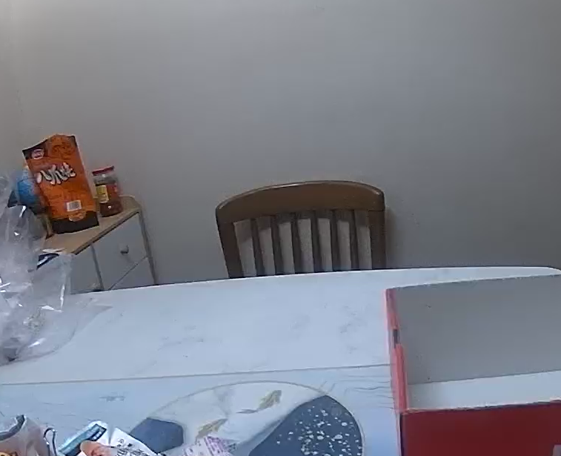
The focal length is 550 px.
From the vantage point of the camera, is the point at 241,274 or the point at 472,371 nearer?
the point at 472,371

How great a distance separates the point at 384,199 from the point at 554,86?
54.9cm

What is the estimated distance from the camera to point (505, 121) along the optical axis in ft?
4.411

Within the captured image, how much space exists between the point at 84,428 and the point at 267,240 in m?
1.024

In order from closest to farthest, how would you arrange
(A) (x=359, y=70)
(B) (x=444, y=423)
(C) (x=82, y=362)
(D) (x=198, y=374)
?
1. (B) (x=444, y=423)
2. (D) (x=198, y=374)
3. (C) (x=82, y=362)
4. (A) (x=359, y=70)

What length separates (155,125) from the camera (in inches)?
60.15

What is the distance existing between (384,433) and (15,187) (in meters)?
1.371

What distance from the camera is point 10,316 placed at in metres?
0.790

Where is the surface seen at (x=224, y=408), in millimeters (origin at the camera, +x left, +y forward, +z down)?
(60, 542, 180)

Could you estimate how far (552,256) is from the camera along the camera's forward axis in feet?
4.656

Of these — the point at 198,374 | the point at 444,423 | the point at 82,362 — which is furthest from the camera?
the point at 82,362

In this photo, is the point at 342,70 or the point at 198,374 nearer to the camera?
the point at 198,374

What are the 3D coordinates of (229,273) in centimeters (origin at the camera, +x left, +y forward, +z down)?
(14.1, 152.7, 12.1)

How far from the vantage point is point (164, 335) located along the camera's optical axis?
29.35 inches

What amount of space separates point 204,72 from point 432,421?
1312 mm

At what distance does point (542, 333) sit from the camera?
49.4cm

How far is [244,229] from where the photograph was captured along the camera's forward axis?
1532 millimetres

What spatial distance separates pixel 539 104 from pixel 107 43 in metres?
1.185

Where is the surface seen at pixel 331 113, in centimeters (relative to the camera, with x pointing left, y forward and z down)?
(-12.4, 143.0, -30.3)

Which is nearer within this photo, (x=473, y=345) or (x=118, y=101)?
(x=473, y=345)

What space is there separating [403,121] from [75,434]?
1124 mm

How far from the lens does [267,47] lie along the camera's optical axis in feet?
4.642

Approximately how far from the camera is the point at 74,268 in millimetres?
1219
